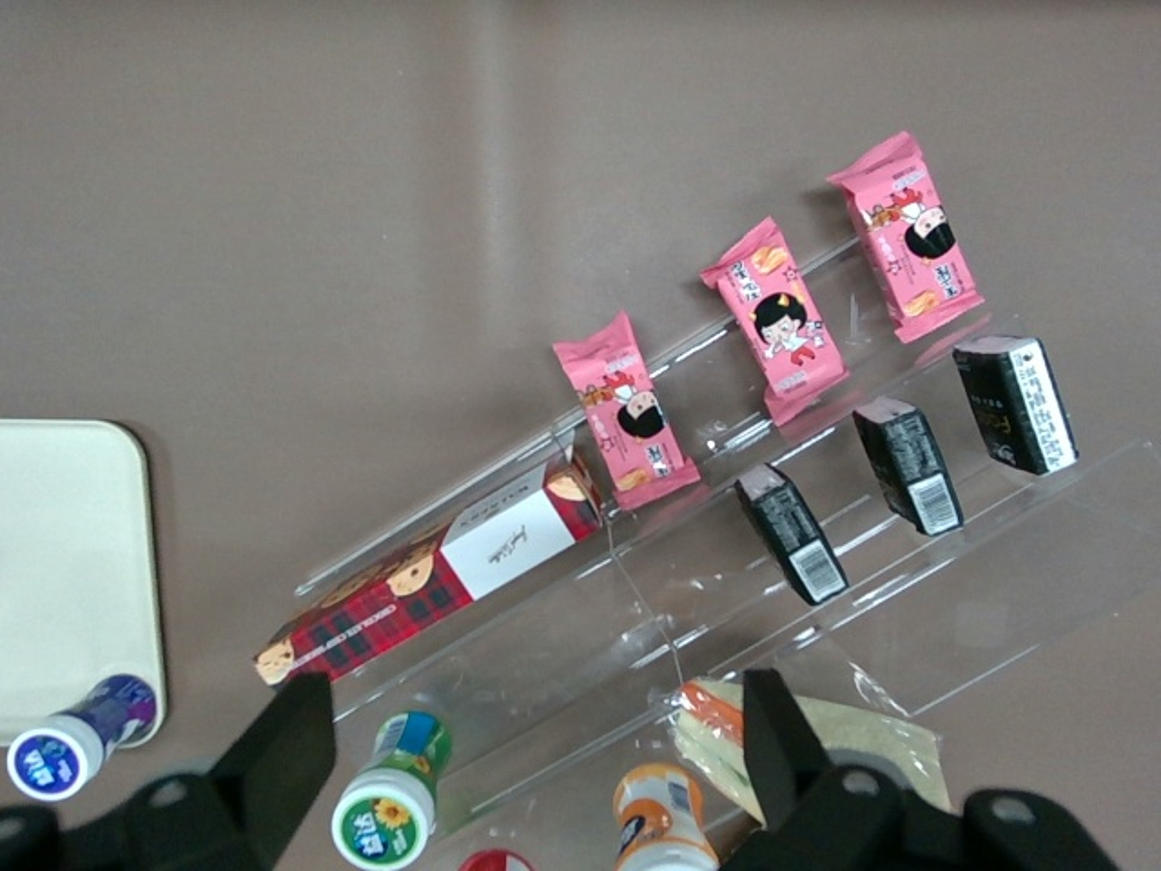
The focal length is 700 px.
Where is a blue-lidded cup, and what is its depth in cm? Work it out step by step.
Location: (62, 752)
Opposite edges: (66, 710), (102, 765)
Span in pixels = sqrt((102 - 66)**2 + (765 - 710)**2) = 66 px
Real span ~ 4.7 cm
Distance from the camera = focal length * real span / span in pixels = 700 * 4.7 / 66 = 49.8 cm
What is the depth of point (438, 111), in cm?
49.3
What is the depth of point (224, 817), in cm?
9.0
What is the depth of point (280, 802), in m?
0.11
